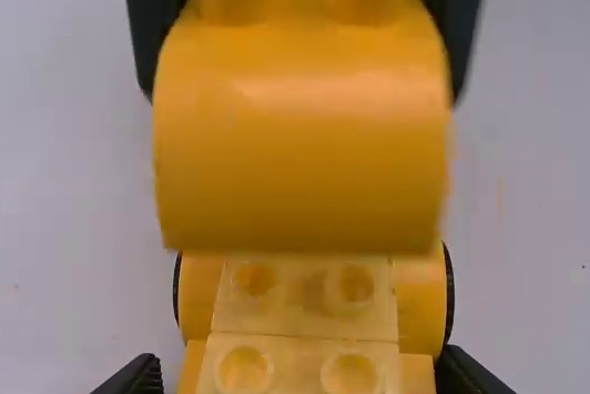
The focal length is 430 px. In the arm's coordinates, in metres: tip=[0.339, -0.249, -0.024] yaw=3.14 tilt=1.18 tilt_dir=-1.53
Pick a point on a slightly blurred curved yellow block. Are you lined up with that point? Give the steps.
Slightly blurred curved yellow block: at (302, 159)
Spot straight below the gripper: (296, 374)
Gap right in the picture ≈ 0.007 m
Gap up in the picture ≈ -0.001 m
Picture right, in the arm's axes = (cos(yaw), sin(yaw)) = (cos(3.14), sin(3.14)) = (-1.000, 0.002)
Picture up, in the arm's axes = (-sin(yaw), cos(yaw)) = (-0.002, -1.000)
Move = gap right * picture right + gap up * picture up = 0.007 * (-1.000, 0.002) + (-0.001) * (-0.002, -1.000) = (-0.007, 0.001) m
Goal = tip + move = (0.339, -0.249) + (-0.007, 0.001) = (0.332, -0.248) m
Distance to move = sqrt((-0.007)^2 + 0.001^2) = 0.007 m
Lined up (within 0.02 m)? 0.007 < 0.02, so yes
